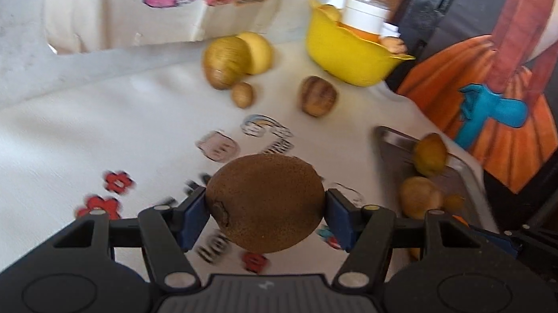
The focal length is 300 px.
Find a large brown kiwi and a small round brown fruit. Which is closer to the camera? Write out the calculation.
Large brown kiwi: at (267, 201), depth ≈ 12.6 cm
Small round brown fruit: at (242, 93), depth ≈ 31.1 cm
Depths: 12.6 < 31.1
Closer: large brown kiwi
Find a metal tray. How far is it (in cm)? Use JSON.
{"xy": [395, 145], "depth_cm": 39.9}
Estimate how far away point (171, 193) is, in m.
0.198
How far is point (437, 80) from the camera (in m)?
0.752
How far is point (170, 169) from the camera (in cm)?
21.4
